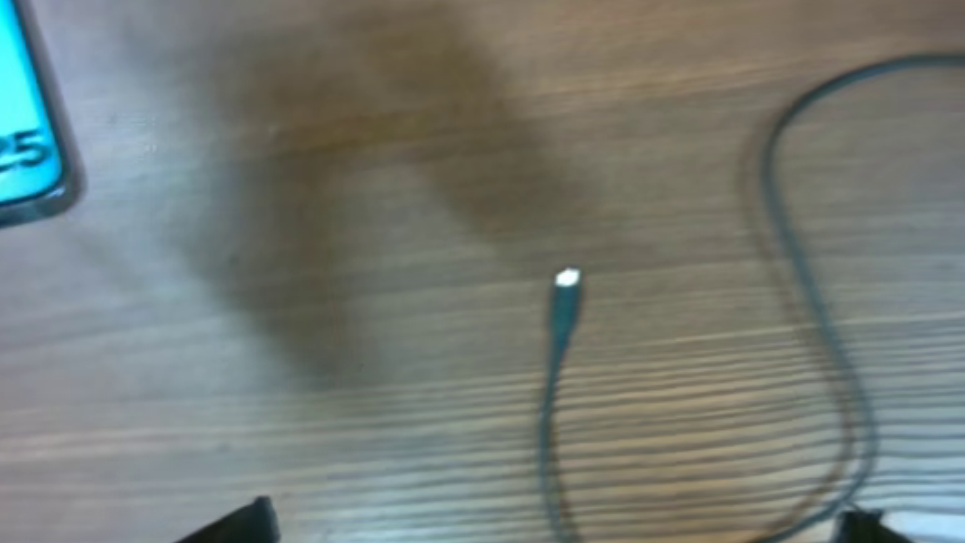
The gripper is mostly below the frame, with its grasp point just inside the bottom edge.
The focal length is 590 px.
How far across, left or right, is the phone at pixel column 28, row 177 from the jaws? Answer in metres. Close to 0.280 m left.
